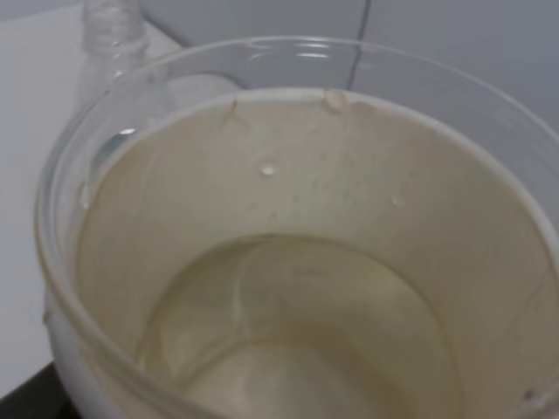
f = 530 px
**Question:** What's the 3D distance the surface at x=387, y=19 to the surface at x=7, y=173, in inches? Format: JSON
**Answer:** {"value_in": 13.0}

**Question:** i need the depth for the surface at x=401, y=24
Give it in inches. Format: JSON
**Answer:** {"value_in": 17.1}

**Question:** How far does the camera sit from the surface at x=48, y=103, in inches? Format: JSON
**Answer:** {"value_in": 20.2}

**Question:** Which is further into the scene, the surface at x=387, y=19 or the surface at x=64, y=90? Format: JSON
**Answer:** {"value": "surface at x=64, y=90"}

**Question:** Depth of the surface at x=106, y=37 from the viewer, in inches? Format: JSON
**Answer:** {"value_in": 16.4}

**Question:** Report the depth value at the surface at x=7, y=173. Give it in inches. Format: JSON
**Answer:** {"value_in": 16.6}

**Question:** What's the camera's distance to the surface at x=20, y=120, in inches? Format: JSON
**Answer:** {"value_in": 19.0}

